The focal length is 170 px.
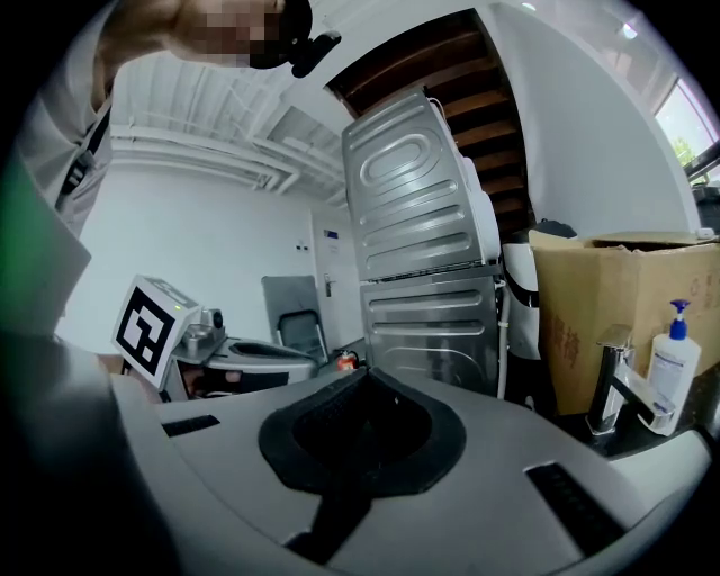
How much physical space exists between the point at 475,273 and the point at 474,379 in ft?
1.128

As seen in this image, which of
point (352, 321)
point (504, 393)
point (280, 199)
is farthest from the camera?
point (352, 321)

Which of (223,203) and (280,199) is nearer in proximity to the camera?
(223,203)

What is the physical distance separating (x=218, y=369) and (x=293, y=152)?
6.414 feet

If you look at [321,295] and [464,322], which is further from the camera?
[321,295]

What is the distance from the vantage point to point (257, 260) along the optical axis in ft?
5.339

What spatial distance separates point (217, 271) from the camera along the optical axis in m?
1.300

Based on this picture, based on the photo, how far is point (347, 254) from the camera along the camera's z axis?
2.772 metres

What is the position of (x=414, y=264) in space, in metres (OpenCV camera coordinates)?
(0.165, -0.073, 0.560)

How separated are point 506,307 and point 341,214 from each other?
2.818 metres

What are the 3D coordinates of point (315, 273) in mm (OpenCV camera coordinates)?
(-677, -170, 2231)

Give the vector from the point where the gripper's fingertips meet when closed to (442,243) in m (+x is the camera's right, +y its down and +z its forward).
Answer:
(0.250, -0.189, 0.395)

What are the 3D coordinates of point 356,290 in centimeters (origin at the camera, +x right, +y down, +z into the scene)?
(-16.3, 7.2, 283.8)

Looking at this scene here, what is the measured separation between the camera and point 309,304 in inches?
74.43

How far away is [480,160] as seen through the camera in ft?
3.840

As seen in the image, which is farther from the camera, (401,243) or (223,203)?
(223,203)

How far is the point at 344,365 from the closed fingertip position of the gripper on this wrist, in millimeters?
987

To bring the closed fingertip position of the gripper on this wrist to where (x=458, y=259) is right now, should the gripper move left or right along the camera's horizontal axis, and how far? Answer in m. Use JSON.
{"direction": "right", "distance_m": 0.289}

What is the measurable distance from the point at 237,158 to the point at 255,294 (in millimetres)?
1405

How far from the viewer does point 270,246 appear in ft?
5.804

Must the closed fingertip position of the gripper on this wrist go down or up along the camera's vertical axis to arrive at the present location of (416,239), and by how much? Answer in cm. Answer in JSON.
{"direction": "up", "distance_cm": 21.3}

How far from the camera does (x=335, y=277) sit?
2.522 m

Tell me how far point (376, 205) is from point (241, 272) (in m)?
1.561

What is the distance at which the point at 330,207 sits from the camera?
2585mm

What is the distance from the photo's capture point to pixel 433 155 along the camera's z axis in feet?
1.577

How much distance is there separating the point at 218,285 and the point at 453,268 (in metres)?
1.837

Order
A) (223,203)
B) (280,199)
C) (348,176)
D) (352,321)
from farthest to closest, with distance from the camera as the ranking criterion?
(352,321) → (280,199) → (223,203) → (348,176)
